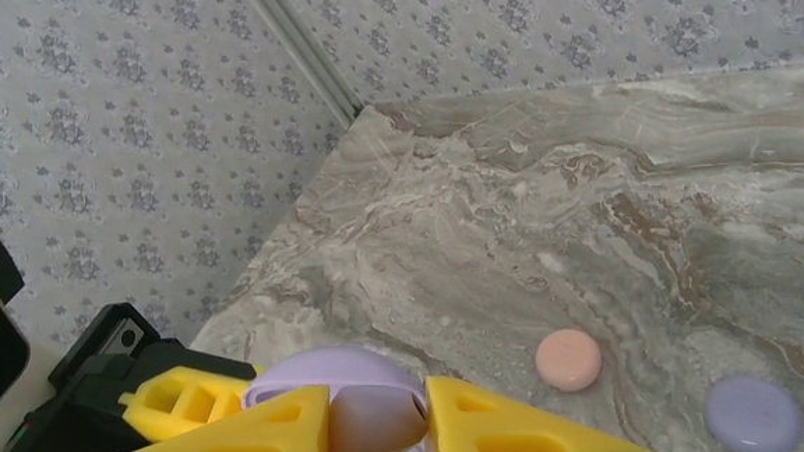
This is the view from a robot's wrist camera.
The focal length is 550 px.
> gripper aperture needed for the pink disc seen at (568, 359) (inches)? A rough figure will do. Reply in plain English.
A gripper closing on the pink disc seen at (568, 359) needs an opening of about 2in.
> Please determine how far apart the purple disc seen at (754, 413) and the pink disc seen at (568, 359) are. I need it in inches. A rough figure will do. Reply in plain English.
The direct distance between the purple disc seen at (754, 413) and the pink disc seen at (568, 359) works out to 5in.
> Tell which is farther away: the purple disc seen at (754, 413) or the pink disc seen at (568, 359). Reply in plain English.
Of the purple disc seen at (754, 413) and the pink disc seen at (568, 359), the more remote from the camera is the pink disc.
